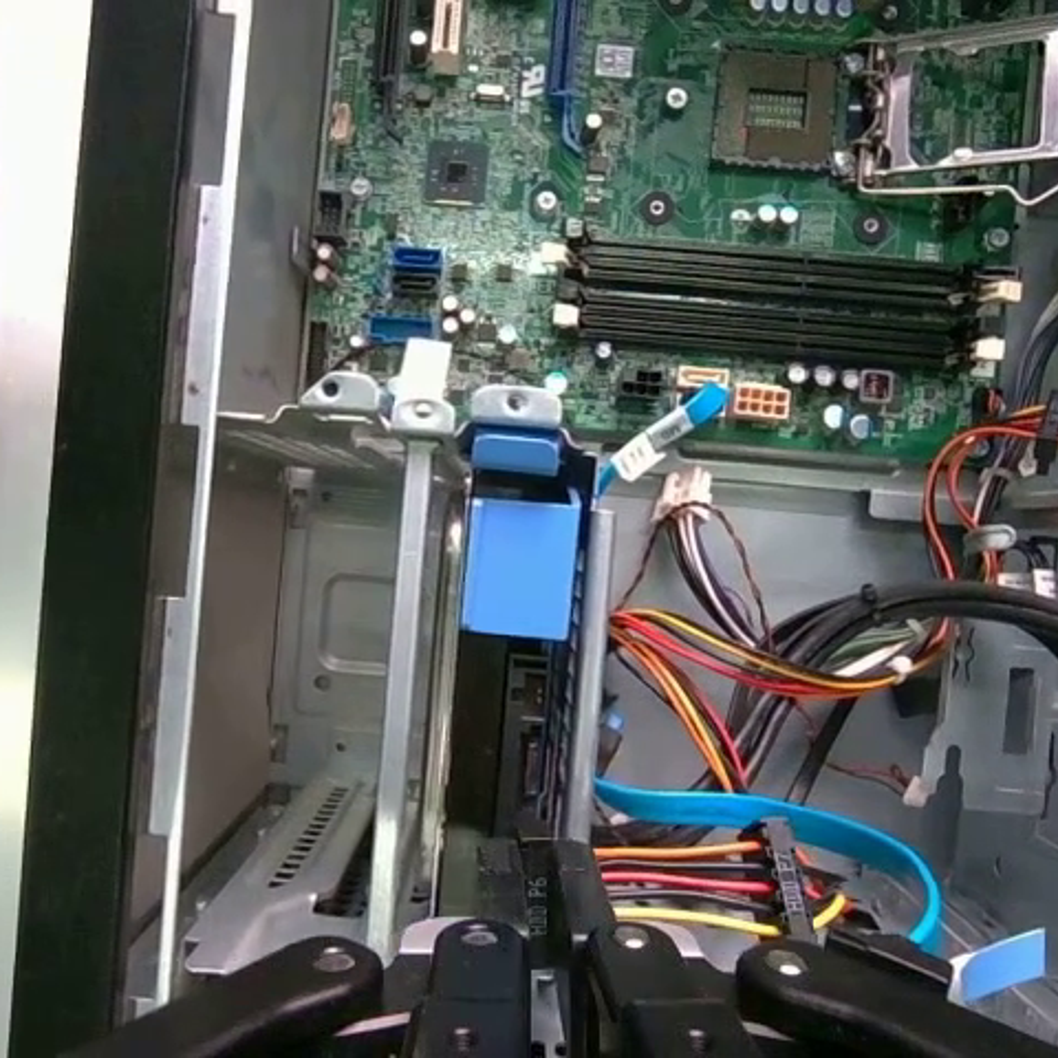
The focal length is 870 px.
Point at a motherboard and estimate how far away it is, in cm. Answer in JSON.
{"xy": [602, 197], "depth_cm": 30.5}
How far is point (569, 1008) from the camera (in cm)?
11.2
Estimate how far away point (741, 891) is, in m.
0.159
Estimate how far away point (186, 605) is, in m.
0.160
